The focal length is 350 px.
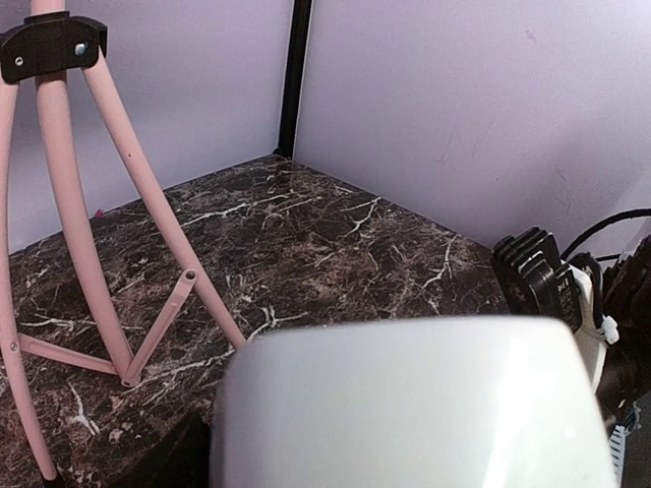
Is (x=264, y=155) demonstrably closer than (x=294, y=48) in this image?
No

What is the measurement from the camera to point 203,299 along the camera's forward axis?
0.237 m

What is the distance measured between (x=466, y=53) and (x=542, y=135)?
0.678 ft

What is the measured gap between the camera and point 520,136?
21.41 inches

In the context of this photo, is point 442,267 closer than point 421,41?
Yes

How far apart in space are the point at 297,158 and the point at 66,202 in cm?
77.1

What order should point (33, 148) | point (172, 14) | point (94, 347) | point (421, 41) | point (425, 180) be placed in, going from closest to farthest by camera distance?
point (94, 347) < point (33, 148) < point (172, 14) < point (421, 41) < point (425, 180)

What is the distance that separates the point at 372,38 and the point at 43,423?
2.703 ft

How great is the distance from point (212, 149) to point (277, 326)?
1.544 feet

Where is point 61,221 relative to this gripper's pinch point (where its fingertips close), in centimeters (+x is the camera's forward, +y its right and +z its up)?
(8.0, -15.8, 6.9)

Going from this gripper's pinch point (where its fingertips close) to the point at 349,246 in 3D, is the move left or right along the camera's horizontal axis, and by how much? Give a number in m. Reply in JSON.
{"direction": "right", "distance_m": 0.048}

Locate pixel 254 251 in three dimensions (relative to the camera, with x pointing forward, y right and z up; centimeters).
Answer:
(49.7, -8.9, -0.9)

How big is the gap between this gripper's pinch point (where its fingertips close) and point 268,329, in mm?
297

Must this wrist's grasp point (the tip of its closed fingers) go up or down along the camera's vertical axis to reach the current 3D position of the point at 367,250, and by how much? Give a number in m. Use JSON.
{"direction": "up", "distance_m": 0.046}

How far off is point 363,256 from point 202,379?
0.982 feet

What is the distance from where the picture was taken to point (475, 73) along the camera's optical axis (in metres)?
0.549

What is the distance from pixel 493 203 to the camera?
0.627 metres

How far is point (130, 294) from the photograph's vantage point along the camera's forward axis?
39.0 centimetres

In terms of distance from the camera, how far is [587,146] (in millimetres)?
467

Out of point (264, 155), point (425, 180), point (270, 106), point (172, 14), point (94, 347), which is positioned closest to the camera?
point (94, 347)

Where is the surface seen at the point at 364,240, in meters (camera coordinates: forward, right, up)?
(0.560, 0.077, 0.008)

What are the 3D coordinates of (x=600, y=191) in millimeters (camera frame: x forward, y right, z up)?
(476, 507, 96)

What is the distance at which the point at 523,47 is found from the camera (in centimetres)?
47.1

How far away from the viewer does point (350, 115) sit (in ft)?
2.482

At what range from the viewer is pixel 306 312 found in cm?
41.2

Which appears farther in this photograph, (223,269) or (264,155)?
(264,155)

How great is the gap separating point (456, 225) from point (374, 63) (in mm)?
384
